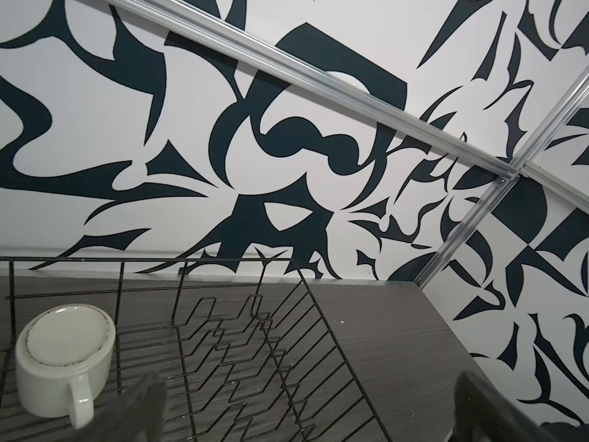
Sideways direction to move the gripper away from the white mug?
right
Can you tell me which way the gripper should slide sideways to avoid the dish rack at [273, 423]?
right
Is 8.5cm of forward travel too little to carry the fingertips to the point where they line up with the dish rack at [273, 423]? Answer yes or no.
yes
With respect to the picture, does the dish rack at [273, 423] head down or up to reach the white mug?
up
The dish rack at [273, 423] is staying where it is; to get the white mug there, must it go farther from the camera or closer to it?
farther
